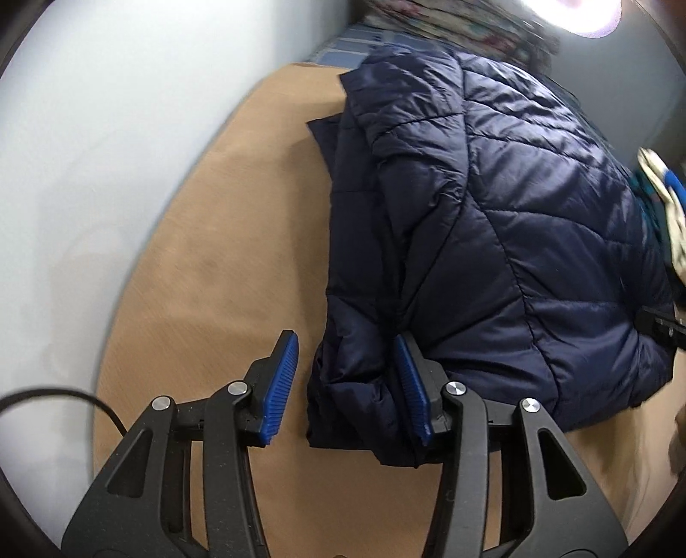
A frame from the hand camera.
the spot at pixel x=491, y=162 range from camera: 13.3 cm.
the spot at pixel x=211, y=283 range from camera: 14.0 cm.
the spot at pixel x=169, y=316 range from camera: 12.8 cm.
the spot at pixel x=409, y=451 range from camera: 8.7 cm.
the spot at pixel x=331, y=125 range from camera: 20.3 cm.
